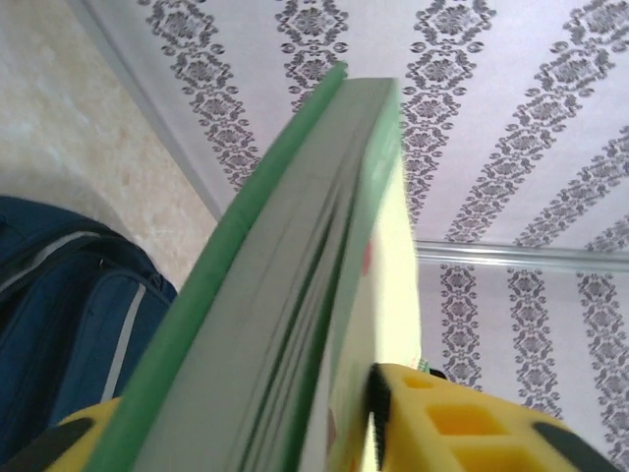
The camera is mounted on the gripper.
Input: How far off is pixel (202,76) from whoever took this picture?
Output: 442 millimeters.
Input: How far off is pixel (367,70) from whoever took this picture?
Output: 414 millimeters.
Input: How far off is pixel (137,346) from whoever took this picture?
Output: 323 millimeters.
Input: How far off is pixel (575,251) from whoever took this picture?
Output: 757 millimeters.
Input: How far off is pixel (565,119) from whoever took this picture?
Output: 449 millimeters.
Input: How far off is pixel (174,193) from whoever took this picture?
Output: 544 millimeters.
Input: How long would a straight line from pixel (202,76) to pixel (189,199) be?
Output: Just about 206 millimeters.
